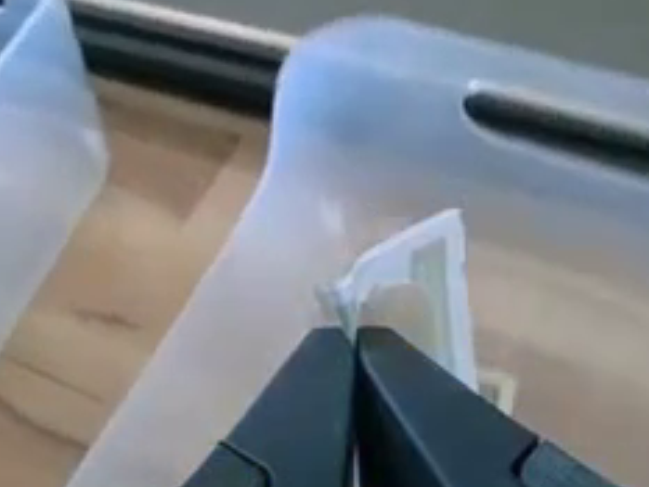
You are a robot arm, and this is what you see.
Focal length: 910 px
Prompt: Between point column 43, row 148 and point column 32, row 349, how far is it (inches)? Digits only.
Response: 2.5

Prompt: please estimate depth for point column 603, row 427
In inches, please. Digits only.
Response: 9.8

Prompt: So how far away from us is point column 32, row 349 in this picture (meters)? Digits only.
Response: 0.286

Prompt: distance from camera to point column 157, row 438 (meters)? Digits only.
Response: 0.229

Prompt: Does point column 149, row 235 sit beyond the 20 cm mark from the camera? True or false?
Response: true

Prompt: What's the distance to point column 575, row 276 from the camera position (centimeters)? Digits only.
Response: 27.2

